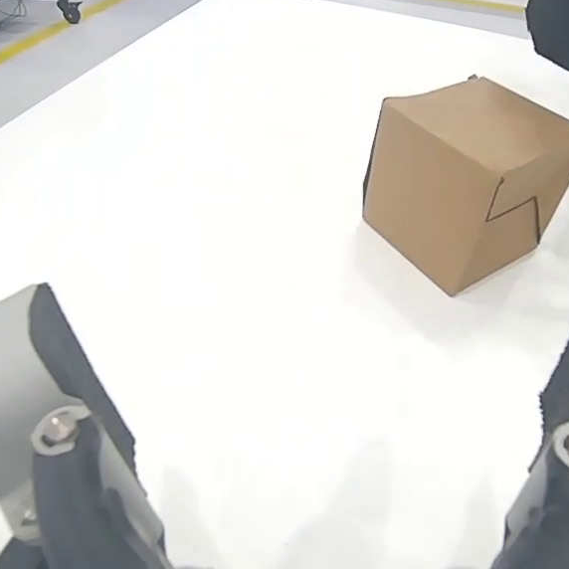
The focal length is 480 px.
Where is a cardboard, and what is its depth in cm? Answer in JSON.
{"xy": [473, 168], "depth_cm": 22.0}
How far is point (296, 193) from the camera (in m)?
0.324
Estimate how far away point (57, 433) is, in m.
0.078
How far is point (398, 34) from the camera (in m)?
0.543
